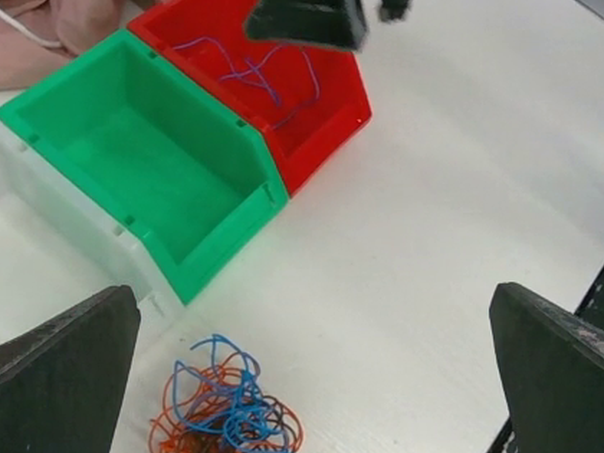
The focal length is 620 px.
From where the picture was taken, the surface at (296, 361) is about 0.467 metres away.
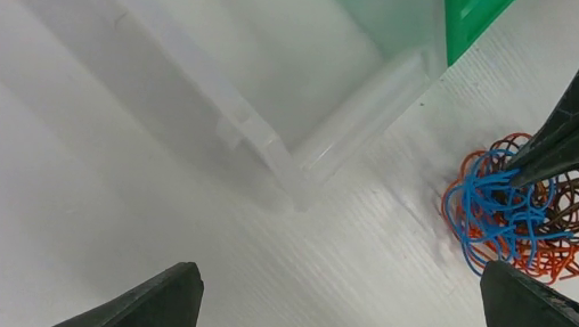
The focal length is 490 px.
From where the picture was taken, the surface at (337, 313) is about 0.290 metres away.
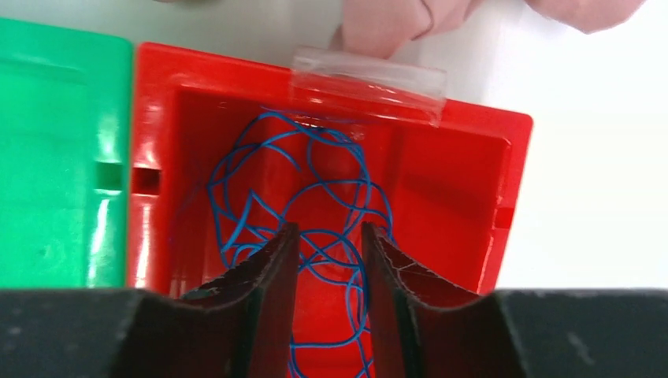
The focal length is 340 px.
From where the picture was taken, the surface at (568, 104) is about 0.201 metres away.
